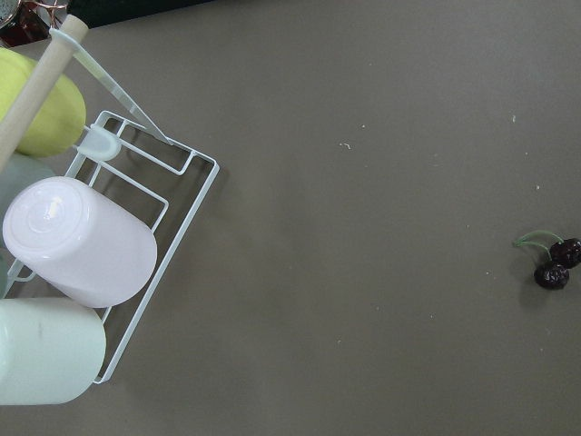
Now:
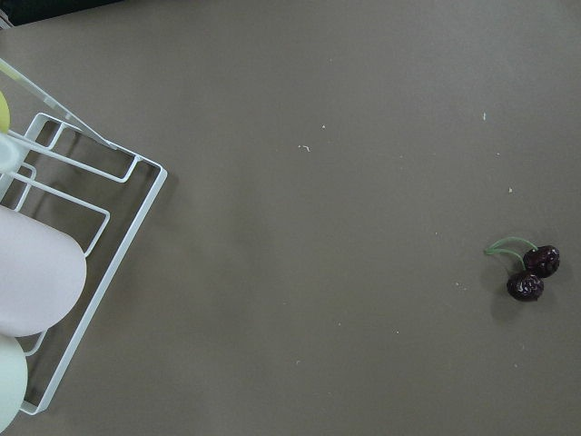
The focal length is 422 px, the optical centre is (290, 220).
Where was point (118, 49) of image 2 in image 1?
[174, 53]
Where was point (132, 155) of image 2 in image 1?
[188, 150]
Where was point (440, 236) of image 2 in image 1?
[472, 229]
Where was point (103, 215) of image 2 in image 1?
[163, 204]
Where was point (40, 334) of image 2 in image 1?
[105, 310]
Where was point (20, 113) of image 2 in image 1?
[88, 111]
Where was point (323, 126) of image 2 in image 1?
[363, 126]
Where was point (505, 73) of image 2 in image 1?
[533, 78]
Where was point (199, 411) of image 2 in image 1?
[248, 384]
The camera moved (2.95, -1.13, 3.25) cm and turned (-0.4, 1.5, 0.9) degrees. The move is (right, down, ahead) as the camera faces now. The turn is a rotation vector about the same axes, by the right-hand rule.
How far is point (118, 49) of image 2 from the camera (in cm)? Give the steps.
In image 1: (174, 53)
Lens distortion: small
With the camera's turn undone = (174, 53) rotated by (0.4, -1.5, -0.9) degrees = (159, 50)
Disparity in x = 159 - 118 = 41 px
Pixels from centre = 159 - 290 = -131 px
Depth = (focal length × move right - pixels from centre × move ahead) / disparity = (422 × 2.95 - (-131) × 3.25) / 41 = (1244.9 - (-425.75)) / 41 = 1670.65 / 41 = 40.7 cm
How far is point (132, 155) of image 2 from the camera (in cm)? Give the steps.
In image 1: (188, 150)
Lens distortion: small
With the camera's turn undone = (188, 150) rotated by (0.4, -1.5, -0.9) degrees = (175, 148)
Disparity in x = 175 - 132 = 43 px
Pixels from centre = 175 - 290 = -115 px
Depth = (focal length × move right - pixels from centre × move ahead) / disparity = (422 × 2.95 - (-115) × 3.25) / 43 = (1244.9 - (-373.75)) / 43 = 1618.65 / 43 = 37.6 cm
